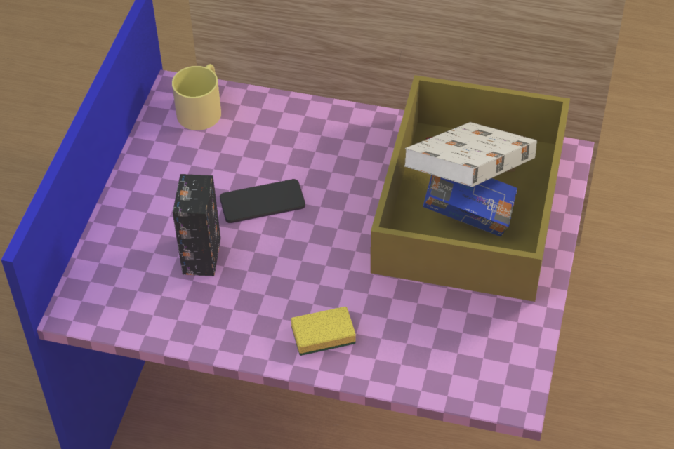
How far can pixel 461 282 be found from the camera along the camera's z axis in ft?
8.19

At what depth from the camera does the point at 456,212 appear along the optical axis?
2520 mm

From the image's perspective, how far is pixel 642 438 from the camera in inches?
118.46

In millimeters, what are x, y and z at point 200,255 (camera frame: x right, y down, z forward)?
(-243, 54, 2490)

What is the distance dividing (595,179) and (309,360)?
4.358 ft

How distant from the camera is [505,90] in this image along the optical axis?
2663 millimetres

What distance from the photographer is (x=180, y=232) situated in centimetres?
244.6

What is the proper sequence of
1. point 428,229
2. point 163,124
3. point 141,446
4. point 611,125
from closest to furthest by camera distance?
point 428,229 < point 163,124 < point 141,446 < point 611,125

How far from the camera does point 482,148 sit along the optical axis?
2.50m

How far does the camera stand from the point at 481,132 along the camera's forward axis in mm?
2588

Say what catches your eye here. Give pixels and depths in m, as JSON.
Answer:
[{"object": "box", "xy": [473, 203], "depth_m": 2.520}, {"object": "sponge", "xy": [323, 330], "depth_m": 2.421}]

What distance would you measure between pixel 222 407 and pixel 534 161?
0.90 metres

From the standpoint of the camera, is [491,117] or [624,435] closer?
[491,117]

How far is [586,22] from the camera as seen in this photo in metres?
2.83

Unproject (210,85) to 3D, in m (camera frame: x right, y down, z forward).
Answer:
(-0.251, -0.278, 2.785)

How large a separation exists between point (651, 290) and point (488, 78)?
2.196 feet

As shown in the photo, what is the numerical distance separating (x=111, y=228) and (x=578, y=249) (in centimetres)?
124.1

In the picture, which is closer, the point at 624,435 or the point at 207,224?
the point at 207,224
